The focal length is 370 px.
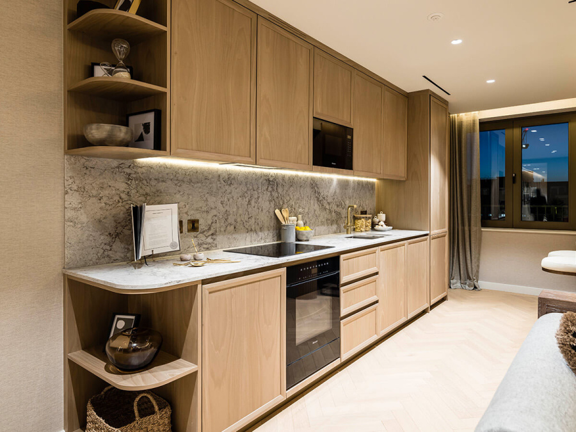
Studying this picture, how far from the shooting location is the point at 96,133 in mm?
1828

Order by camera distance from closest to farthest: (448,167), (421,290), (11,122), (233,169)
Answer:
(11,122)
(233,169)
(421,290)
(448,167)

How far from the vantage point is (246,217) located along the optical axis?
9.14ft

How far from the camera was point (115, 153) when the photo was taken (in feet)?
6.23

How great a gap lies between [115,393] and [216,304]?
830mm

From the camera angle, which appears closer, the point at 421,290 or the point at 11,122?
the point at 11,122

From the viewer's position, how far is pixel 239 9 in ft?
7.46

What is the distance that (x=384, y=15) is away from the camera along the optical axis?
2.36 m

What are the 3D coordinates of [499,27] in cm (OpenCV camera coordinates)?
(147, -131, 244)

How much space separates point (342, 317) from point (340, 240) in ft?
2.33

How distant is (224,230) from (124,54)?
121 cm

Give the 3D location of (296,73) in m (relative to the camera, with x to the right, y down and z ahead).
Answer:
(0.07, -1.04, 2.70)

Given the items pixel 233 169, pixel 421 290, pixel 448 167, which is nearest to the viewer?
pixel 233 169

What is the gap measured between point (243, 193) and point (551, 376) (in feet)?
7.27

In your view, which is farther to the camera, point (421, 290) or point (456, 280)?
point (456, 280)

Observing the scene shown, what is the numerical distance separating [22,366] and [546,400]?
215cm

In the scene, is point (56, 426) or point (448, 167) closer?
point (56, 426)

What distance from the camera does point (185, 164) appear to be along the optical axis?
2416mm

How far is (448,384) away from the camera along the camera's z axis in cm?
246

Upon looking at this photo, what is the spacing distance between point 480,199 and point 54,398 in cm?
512

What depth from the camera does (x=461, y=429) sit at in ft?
6.46

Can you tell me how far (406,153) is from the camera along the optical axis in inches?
165

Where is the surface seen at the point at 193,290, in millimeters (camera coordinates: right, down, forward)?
(-427, 342, 1756)
